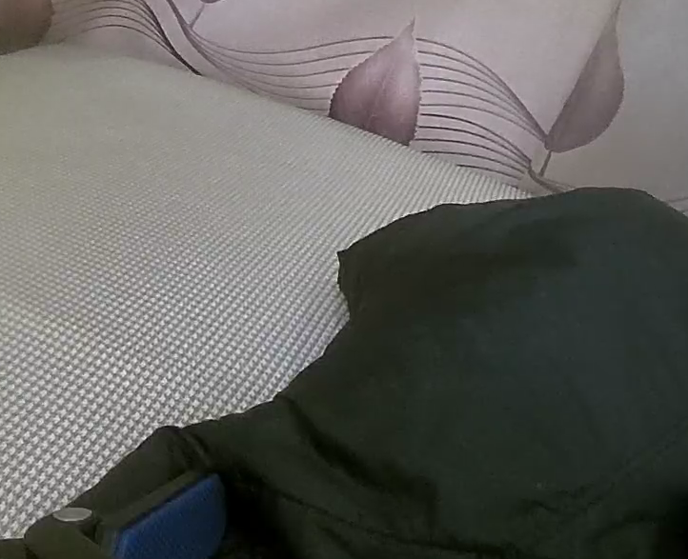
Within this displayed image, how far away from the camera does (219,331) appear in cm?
24.0

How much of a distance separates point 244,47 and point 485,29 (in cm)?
16.3

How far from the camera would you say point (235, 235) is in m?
0.302

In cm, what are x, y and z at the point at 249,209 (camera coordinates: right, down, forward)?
(-4.4, -3.2, 32.5)

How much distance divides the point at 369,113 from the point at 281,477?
345 millimetres

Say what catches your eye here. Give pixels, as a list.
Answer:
- large black padded garment [617, 360]

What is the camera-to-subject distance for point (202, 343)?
233 millimetres

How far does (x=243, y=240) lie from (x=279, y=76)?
200 mm

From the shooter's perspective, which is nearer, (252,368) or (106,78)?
(252,368)

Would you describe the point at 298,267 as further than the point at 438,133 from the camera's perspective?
No

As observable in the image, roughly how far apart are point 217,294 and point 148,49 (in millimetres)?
301

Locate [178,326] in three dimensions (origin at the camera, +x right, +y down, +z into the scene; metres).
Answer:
(-0.057, 0.015, 0.238)

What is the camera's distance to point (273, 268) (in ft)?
0.936

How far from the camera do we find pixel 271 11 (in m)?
0.445

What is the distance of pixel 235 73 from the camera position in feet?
1.548

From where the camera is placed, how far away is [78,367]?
209 mm

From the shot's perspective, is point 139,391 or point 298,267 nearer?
point 139,391

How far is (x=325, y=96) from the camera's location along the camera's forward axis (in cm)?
45.6
